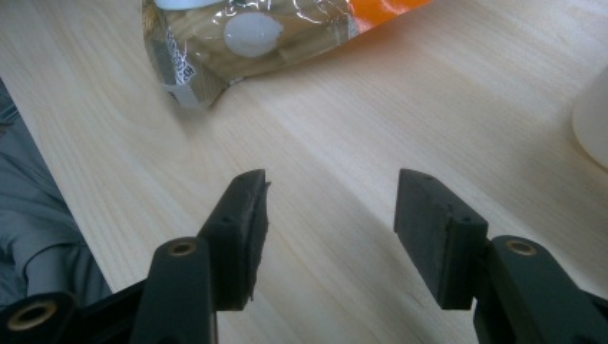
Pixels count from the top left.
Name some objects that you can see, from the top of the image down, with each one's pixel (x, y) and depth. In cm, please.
brown plastic snack bag: [197, 49], 15.1 cm
white cup: [590, 113], 11.8 cm

